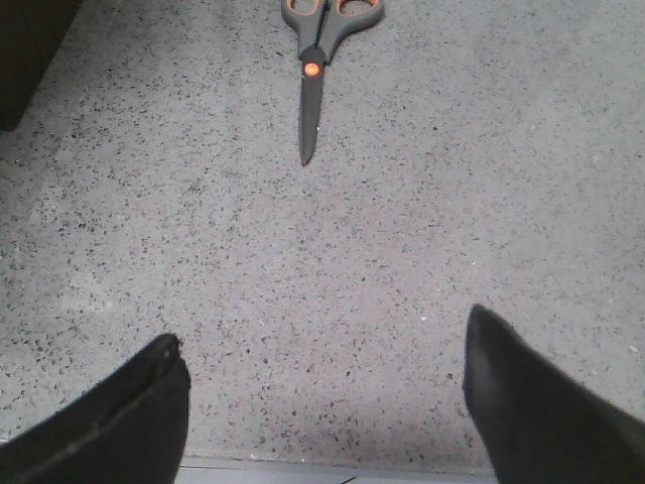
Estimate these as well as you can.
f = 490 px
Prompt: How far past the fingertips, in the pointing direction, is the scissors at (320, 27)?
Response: That'd be 12.2 in.

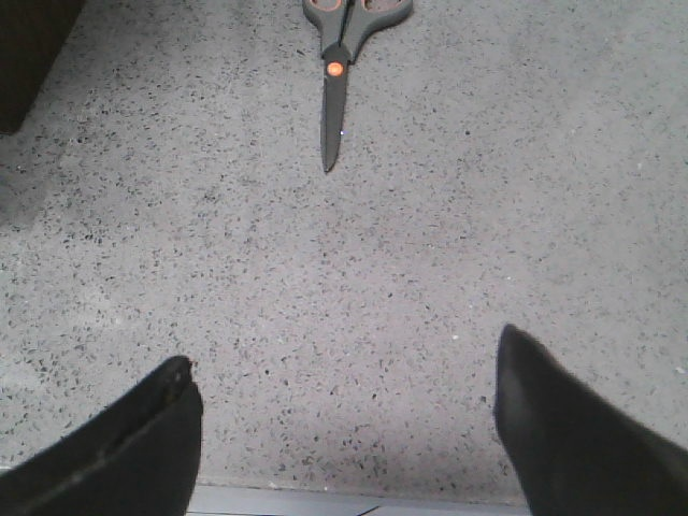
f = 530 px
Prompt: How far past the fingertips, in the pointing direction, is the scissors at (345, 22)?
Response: That'd be 12.2 in.

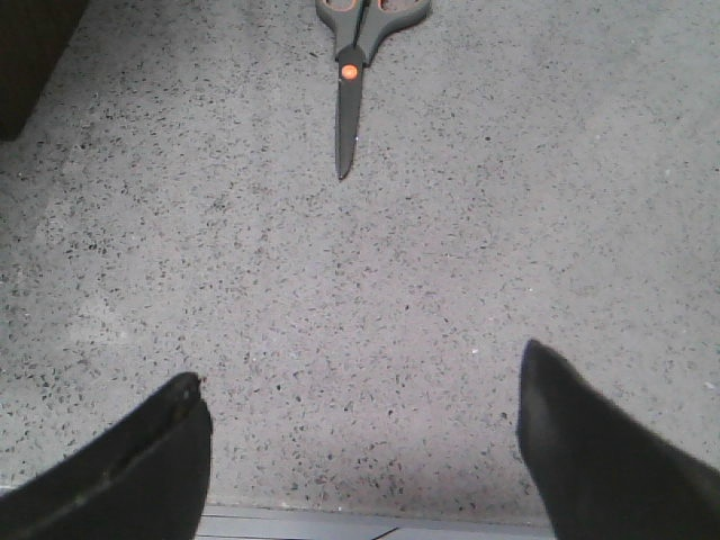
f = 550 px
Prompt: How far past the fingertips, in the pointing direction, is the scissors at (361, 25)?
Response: That'd be 12.2 in.

